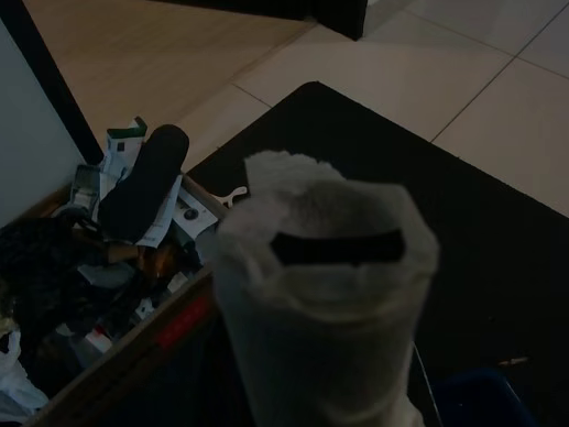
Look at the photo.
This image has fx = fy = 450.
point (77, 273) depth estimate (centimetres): 60
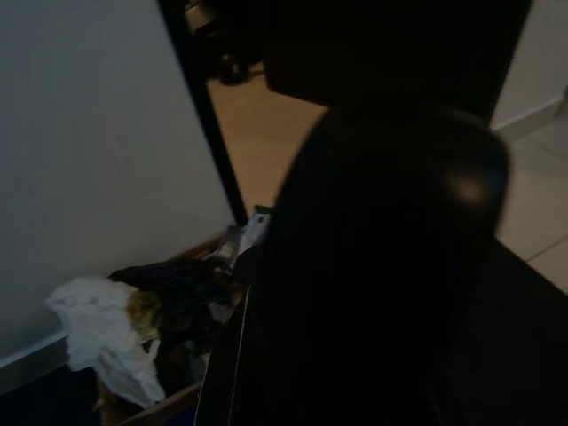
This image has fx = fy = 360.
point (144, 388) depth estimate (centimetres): 60
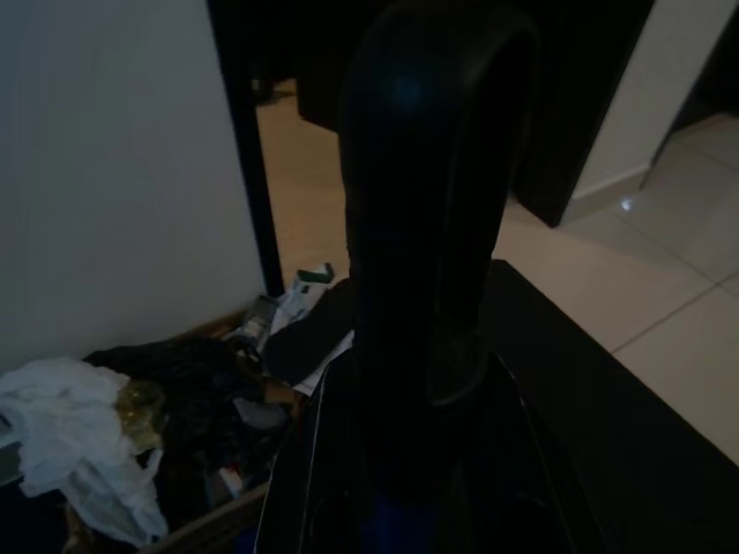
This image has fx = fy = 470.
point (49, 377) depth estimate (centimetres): 57
